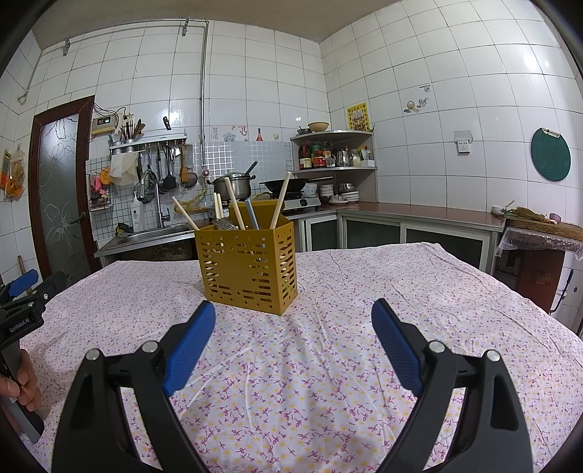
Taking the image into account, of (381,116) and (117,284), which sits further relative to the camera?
(381,116)

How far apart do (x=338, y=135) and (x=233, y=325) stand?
6.248 feet

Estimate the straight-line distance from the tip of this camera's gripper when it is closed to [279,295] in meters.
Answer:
0.200

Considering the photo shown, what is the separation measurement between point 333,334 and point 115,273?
62.6 centimetres

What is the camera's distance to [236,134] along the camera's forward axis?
5.508 ft

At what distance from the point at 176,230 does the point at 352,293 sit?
3.759 feet

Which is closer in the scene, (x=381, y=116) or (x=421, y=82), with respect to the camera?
(x=421, y=82)

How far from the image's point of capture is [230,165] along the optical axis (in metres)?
1.693

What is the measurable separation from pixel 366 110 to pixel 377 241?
1300 millimetres

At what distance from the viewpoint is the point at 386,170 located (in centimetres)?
177.3

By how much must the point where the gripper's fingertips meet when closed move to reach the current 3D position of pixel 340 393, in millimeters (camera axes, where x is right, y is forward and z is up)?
(44, 43, -111)

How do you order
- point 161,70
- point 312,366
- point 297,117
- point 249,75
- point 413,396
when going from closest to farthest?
point 413,396, point 312,366, point 161,70, point 249,75, point 297,117

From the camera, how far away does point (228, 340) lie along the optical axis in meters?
0.265

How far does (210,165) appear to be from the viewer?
160.0cm

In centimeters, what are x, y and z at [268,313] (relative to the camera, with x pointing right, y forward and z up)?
(-3.6, 33.4, -11.6)

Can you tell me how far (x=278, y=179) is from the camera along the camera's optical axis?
195.8cm

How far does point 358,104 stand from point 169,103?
1.697 meters

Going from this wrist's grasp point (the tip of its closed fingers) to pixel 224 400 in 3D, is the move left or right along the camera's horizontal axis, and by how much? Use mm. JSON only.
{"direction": "left", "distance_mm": 66}

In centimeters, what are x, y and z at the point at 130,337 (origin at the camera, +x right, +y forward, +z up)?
(-24.5, 25.0, -15.0)

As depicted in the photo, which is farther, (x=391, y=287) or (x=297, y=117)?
(x=297, y=117)

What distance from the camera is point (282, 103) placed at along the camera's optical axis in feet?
6.093

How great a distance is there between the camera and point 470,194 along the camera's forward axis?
1.185m

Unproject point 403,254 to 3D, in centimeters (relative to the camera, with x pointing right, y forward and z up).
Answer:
(28.3, 52.0, -4.1)

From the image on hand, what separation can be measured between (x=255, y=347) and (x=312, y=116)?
2.294 metres

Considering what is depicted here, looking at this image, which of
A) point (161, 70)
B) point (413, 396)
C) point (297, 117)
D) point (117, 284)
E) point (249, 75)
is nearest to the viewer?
point (413, 396)

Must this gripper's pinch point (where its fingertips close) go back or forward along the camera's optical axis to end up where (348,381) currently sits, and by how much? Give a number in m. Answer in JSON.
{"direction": "forward", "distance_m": 0.056}

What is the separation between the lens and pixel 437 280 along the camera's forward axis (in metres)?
0.358
